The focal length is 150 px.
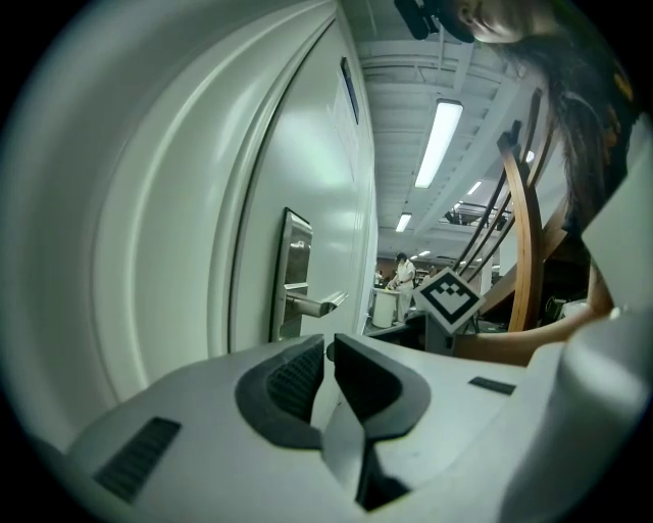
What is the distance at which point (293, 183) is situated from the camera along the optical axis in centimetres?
20.4

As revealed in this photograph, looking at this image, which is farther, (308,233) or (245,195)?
(308,233)

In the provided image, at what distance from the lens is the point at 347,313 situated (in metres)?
0.733

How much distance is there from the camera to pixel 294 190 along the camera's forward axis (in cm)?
20.9

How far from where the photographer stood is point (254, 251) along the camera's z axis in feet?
0.503

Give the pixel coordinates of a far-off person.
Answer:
(405, 269)

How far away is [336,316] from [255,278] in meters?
0.420

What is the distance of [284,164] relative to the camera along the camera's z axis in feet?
0.585

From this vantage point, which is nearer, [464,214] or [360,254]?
[360,254]

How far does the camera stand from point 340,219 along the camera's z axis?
1.464ft

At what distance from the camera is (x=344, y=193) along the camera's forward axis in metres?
0.459

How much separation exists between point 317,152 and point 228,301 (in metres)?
0.287

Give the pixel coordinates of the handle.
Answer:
(312, 303)

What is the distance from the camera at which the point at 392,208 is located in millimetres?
3142

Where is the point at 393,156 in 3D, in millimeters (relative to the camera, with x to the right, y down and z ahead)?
(821, -1300, 1648)

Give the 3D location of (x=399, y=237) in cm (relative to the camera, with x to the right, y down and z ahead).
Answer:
(206.5, -64.3, 421.0)

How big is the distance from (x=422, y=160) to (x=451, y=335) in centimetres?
175.3

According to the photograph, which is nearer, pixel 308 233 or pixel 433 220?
pixel 308 233
